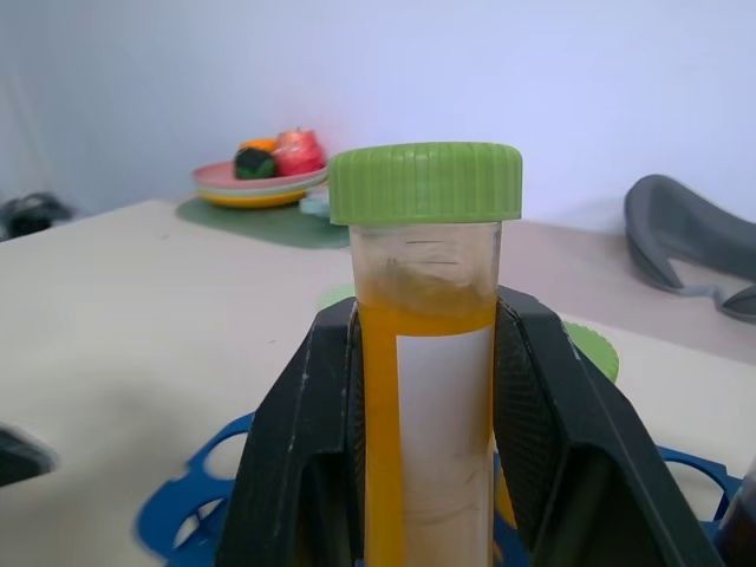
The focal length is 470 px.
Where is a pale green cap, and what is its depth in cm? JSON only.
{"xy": [437, 182], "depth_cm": 6.9}
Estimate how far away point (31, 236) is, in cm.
60.6
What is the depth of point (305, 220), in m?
0.614
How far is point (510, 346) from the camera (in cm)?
7.8
